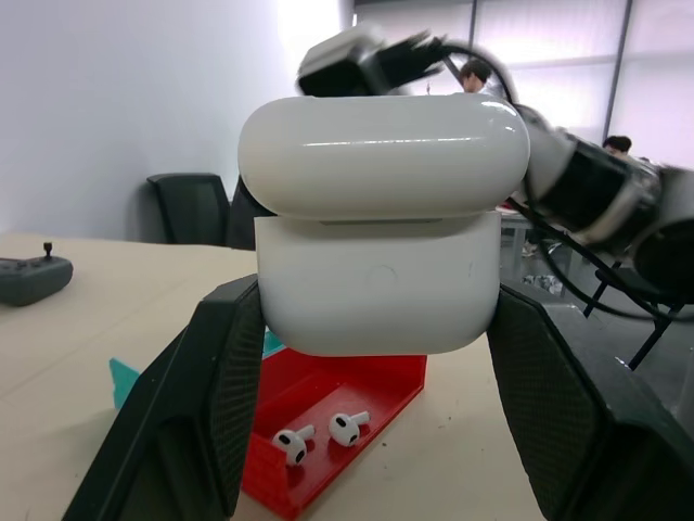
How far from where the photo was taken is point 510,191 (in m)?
0.08

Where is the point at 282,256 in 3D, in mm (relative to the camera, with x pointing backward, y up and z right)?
(-86, 1, -13)

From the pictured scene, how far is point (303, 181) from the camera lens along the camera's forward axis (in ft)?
0.25

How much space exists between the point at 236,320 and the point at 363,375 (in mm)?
273

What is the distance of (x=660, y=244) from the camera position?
10.88 inches

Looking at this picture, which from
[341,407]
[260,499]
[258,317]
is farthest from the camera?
[341,407]

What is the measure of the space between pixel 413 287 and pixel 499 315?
21 millimetres

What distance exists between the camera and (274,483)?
0.652 ft

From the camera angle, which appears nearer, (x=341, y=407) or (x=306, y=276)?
(x=306, y=276)

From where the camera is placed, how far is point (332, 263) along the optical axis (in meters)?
0.09

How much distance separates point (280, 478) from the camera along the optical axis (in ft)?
0.64

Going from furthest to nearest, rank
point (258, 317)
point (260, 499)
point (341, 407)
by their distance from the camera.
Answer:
point (341, 407) → point (260, 499) → point (258, 317)

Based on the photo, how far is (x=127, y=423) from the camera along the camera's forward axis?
2.37 inches

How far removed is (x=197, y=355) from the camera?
6.7 cm

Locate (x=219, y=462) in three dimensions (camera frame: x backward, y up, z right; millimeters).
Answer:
(-64, -30, -19)

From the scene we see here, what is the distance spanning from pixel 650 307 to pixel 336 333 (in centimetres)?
32.8

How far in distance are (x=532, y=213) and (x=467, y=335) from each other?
0.775 ft

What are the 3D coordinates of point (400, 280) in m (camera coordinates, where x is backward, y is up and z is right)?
(-0.085, -0.004, 0.011)

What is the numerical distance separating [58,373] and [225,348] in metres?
0.35

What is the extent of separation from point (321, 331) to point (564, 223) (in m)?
0.26

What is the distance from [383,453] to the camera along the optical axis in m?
0.26

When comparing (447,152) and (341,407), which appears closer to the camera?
(447,152)

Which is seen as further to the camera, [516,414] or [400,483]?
[400,483]
